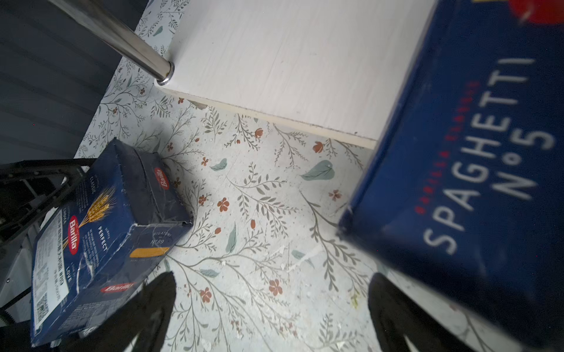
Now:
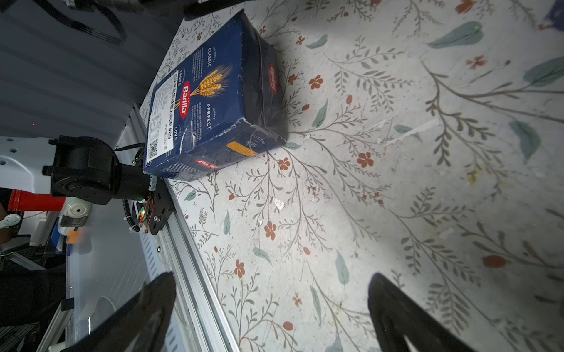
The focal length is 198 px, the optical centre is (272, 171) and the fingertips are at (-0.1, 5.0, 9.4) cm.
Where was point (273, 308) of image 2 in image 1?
out of view
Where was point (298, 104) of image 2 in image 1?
[210, 227]
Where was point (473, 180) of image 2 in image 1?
[356, 304]
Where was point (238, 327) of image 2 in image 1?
out of view
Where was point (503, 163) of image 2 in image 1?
[371, 286]
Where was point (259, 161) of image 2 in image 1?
[181, 292]
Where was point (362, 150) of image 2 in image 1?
[271, 277]
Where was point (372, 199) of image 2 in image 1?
[288, 330]
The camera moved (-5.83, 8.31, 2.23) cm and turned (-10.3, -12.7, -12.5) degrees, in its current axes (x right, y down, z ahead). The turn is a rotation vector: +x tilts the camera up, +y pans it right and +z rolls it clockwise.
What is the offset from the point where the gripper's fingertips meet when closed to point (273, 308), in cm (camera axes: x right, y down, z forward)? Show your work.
Same point in image 1: out of view, so can't triangulate
Depth by eye ≈ 20.7 cm
Right of the camera ≈ 0.2 cm
Down from the camera ≈ 13.5 cm
From the fingertips = (right, down, depth) - fingertips = (0.2, 13.5, 20.7) - (-0.1, 5.0, 9.4) = (0.3, 8.5, 11.3) cm
Is that point where the fingertips would close? no
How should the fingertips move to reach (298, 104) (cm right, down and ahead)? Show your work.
Same point in image 1: (210, 227)
Lens distortion: small, but non-square pixels can throw off triangulation
Depth by eye ≈ 23.9 cm
Right of the camera ≈ 3.1 cm
Down from the camera ≈ -7.6 cm
From the fingertips = (right, down, depth) - fingertips = (3.1, -7.6, 23.9) - (-0.1, 5.0, 9.4) = (3.2, -12.6, 14.5) cm
Is that point where the fingertips would close? no
